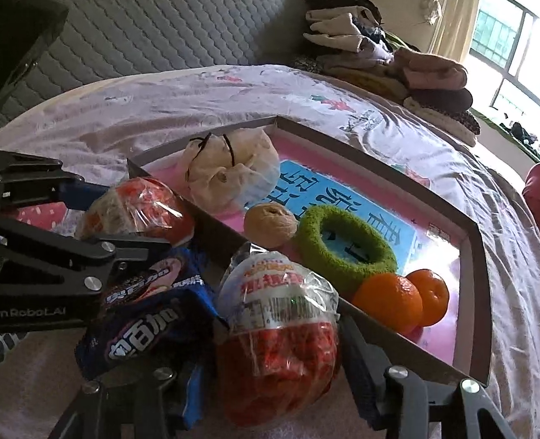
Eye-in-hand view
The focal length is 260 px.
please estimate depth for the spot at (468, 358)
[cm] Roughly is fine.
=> approximately 12 cm
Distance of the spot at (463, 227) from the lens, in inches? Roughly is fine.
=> approximately 10 in
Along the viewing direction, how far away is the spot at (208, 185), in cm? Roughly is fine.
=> approximately 19 cm
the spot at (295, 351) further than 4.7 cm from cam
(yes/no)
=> yes
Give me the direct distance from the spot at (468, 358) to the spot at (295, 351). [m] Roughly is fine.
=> approximately 0.14 m
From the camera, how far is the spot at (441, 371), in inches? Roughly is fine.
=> approximately 4 in
